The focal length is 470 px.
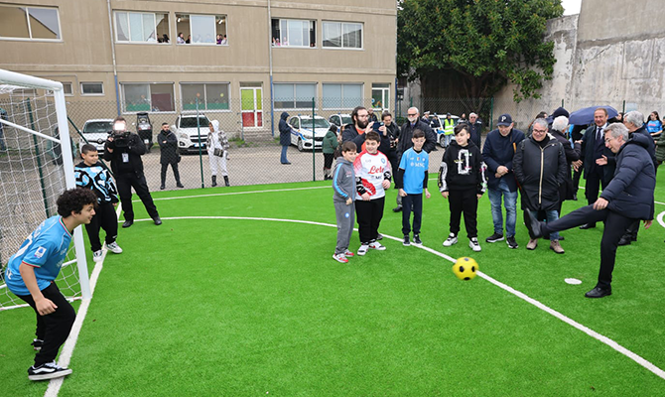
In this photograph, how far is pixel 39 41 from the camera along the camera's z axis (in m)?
22.7

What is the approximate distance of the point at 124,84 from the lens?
2452 cm

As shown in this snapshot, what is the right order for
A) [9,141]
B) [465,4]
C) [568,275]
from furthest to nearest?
[465,4] → [9,141] → [568,275]

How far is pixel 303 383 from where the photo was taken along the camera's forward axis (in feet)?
13.3

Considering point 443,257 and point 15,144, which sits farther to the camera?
point 15,144

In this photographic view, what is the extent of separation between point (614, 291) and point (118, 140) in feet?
26.4

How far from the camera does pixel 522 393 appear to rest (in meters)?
3.87

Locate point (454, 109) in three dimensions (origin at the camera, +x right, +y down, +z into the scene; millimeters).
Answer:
(8475, -6192, 32875)

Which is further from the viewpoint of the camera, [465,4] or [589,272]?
[465,4]

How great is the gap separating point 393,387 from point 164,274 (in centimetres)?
401

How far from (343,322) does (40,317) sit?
2961 millimetres

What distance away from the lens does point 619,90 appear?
2369 cm

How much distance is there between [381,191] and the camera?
281 inches

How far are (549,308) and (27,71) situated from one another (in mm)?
25482

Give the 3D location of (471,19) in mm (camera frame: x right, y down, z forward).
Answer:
(8080, -10381, 27328)

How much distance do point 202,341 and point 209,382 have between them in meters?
0.75

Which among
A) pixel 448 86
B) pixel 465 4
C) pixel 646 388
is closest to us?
pixel 646 388

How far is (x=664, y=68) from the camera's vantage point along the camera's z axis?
2147 centimetres

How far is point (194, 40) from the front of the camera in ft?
82.4

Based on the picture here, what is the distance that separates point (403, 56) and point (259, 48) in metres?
9.97

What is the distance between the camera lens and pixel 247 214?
10320 mm

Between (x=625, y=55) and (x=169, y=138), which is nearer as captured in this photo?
(x=169, y=138)

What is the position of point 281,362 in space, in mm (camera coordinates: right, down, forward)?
(-475, 1525, 4379)
